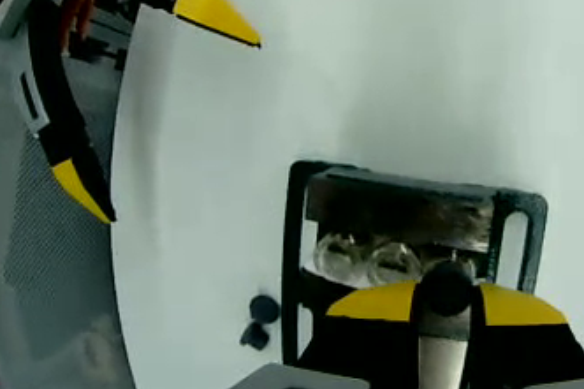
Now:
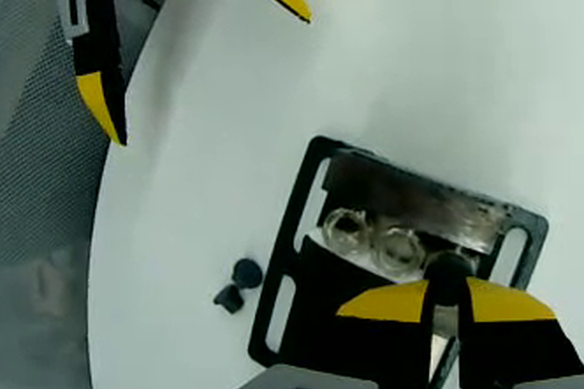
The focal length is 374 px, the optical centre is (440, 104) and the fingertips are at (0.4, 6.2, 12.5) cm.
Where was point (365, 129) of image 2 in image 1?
[342, 143]
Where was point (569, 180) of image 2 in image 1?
[558, 153]
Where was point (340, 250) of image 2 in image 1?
[336, 276]
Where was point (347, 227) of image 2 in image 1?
[340, 251]
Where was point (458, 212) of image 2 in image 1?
[446, 215]
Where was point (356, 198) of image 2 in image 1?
[343, 222]
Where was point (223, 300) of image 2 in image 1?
[249, 339]
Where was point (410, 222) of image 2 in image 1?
[400, 235]
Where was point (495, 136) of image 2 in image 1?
[475, 122]
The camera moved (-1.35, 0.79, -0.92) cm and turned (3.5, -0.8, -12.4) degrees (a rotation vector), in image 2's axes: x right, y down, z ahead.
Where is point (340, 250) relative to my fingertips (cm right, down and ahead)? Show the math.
In image 1: (336, 276)
Lens distortion: too large to triangulate
Depth by eye ~ 14.4 cm
Right of the camera ~ -4.2 cm
Down from the camera ~ 6.1 cm
From the fingertips = (right, down, depth) - fingertips = (-4.2, 6.1, 14.4) - (0.4, 6.2, 12.5) = (-4.6, -0.1, 1.9) cm
Would the fingertips close on that exact spot? no
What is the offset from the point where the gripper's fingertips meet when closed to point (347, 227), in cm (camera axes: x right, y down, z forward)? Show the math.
In image 1: (340, 251)
Lens distortion: too large to triangulate
Depth by eye ~ 14.7 cm
Right of the camera ~ -3.9 cm
Down from the camera ~ 5.2 cm
From the fingertips = (right, down, depth) - fingertips = (-3.9, 5.2, 14.7) - (0.4, 6.2, 12.5) = (-4.3, -1.0, 2.2) cm
Would the fingertips close on that exact spot? no
